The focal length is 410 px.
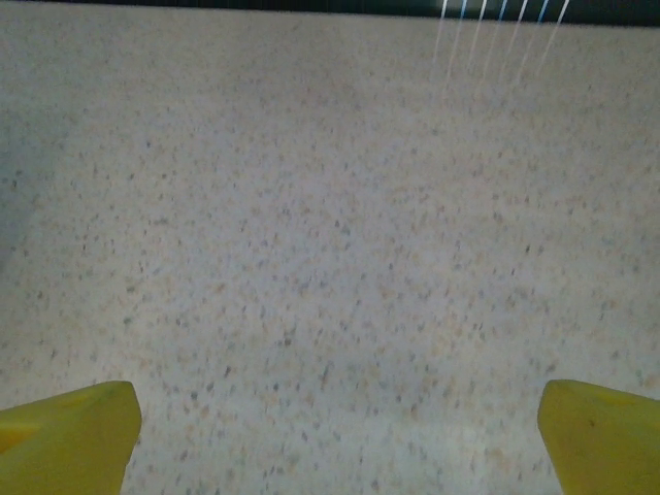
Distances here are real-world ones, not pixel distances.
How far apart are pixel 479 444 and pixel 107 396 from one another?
12.9 cm

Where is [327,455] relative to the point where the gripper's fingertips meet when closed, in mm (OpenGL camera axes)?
(-3, -41, -55)

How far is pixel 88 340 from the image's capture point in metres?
0.18

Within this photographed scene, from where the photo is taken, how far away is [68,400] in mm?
81

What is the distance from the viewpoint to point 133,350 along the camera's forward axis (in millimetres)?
175

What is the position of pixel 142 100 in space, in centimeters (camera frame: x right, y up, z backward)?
(-14.1, 11.3, -29.8)

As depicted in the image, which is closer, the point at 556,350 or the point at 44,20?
the point at 556,350

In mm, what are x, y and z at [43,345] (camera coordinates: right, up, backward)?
(-127, -42, -176)

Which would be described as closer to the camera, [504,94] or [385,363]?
[385,363]

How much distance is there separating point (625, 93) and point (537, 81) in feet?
0.20

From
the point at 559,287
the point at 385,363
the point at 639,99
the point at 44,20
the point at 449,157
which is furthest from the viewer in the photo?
the point at 44,20

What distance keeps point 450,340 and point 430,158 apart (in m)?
0.13

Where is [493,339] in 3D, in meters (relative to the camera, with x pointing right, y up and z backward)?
(0.071, -0.039, -0.176)

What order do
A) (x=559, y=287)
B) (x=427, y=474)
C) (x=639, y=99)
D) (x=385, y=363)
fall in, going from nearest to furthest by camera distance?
(x=427, y=474), (x=385, y=363), (x=559, y=287), (x=639, y=99)

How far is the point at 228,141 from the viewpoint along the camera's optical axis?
266 mm

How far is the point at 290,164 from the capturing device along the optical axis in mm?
251

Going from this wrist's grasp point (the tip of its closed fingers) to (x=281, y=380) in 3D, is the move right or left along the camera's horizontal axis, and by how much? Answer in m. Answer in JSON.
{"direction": "left", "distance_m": 0.022}

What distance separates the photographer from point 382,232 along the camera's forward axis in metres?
0.22

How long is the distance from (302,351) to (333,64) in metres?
0.25

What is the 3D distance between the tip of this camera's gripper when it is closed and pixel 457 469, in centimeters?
8.1

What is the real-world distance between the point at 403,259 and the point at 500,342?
0.195 ft

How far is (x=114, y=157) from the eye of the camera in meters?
0.26

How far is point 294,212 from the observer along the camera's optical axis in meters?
0.23

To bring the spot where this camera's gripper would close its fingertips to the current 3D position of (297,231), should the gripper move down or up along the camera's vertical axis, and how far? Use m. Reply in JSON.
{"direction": "up", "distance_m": 0.045}

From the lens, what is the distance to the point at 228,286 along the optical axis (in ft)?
0.64

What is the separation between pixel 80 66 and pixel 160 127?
12.5 cm
